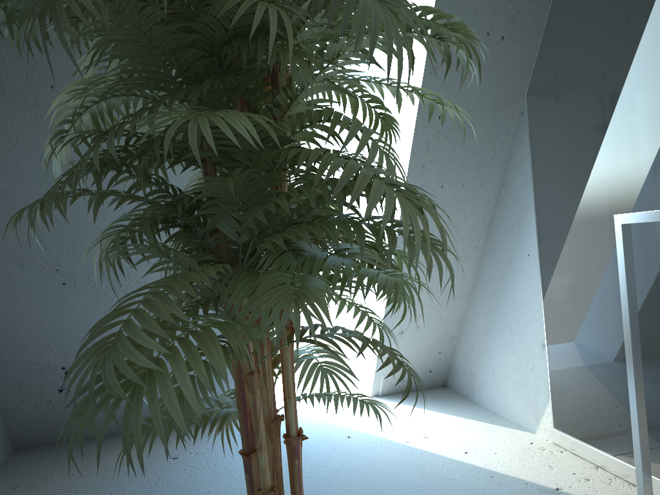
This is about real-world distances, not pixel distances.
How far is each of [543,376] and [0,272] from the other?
2.14 m

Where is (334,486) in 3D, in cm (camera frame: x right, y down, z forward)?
(2, 84, 200)

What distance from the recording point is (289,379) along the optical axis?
111cm

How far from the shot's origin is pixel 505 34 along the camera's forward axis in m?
2.07

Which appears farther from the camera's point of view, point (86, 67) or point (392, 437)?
point (392, 437)

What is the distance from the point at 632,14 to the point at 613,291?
0.84 metres

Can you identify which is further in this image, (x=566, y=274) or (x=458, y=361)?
(x=458, y=361)

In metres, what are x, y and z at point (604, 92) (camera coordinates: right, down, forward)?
(0.87, -0.49, 1.81)

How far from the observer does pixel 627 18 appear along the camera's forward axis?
169cm

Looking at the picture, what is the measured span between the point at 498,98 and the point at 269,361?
1.56 m

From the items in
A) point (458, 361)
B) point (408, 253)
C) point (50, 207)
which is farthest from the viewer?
point (458, 361)

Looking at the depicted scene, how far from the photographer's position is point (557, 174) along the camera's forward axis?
6.81ft

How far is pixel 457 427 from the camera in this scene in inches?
99.1

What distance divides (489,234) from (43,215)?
1.99 m

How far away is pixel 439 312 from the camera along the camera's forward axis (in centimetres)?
286

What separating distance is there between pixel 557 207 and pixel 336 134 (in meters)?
1.30

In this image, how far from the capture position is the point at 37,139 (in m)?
1.90

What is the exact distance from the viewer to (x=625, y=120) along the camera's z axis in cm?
173

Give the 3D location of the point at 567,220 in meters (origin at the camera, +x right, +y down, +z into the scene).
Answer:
(0.85, -0.10, 2.04)

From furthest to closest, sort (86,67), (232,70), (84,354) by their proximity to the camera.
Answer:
(86,67)
(232,70)
(84,354)

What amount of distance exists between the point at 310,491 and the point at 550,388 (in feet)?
3.30

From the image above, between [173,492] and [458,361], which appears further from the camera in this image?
[458,361]

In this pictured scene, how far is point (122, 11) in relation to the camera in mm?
858
